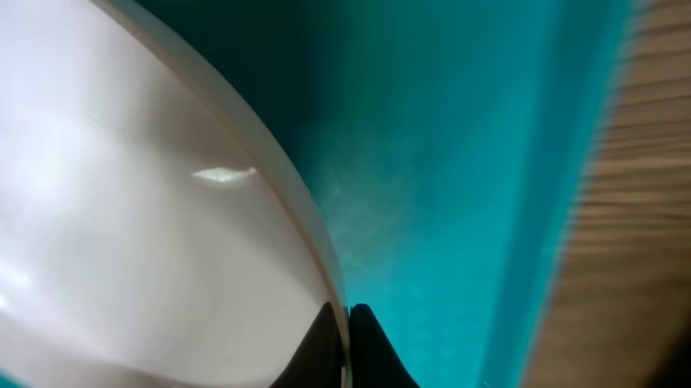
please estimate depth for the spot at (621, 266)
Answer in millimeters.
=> 173 millimeters.
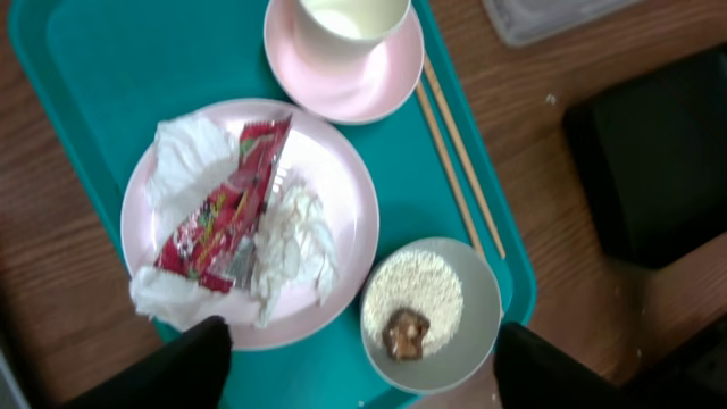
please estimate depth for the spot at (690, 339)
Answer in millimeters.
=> 427 millimeters.
